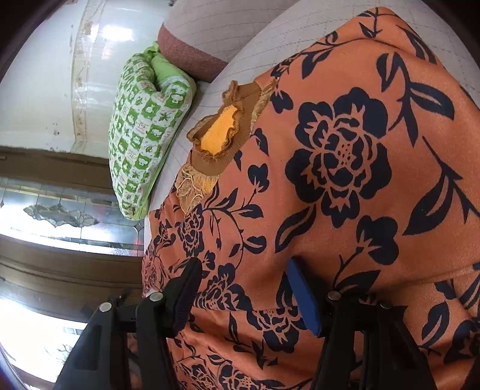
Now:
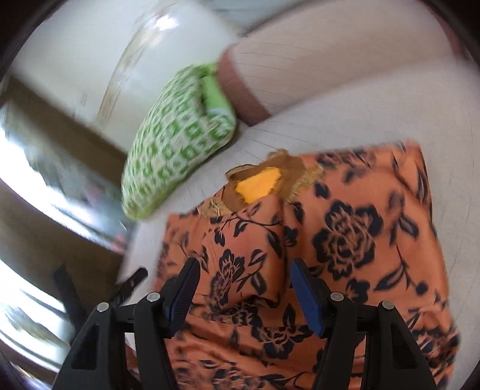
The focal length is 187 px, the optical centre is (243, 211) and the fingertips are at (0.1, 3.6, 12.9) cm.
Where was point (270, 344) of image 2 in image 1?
[270, 332]
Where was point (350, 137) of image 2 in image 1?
[310, 40]
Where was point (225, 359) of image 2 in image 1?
[221, 356]
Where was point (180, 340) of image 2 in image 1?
[184, 335]
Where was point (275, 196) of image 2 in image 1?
[237, 136]
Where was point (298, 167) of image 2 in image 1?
[253, 92]
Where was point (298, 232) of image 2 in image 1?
[267, 168]
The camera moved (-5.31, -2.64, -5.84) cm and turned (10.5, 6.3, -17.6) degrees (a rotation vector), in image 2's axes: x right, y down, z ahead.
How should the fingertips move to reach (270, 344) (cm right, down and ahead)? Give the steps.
In image 1: (270, 332)
Lens distortion: too large to triangulate
Depth by eye ≈ 15.3 cm
Right of the camera ≈ 2.8 cm
Down from the camera ≈ 13.6 cm
From the fingertips = (right, down, depth) − fingertips = (2.8, 13.6, 15.3) − (0.1, 3.6, 12.9) = (2.7, 10.0, 2.4) cm
Between the fingers? no
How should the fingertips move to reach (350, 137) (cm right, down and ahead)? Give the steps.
In image 1: (310, 40)
Lens distortion: too large to triangulate
Depth by eye ≈ 23.3 cm
Right of the camera ≈ 16.4 cm
Down from the camera ≈ -11.2 cm
From the fingertips = (right, down, depth) − fingertips = (16.4, -11.2, 23.3) − (0.1, 3.6, 12.9) = (16.3, -14.8, 10.4) cm
Between the fingers? no
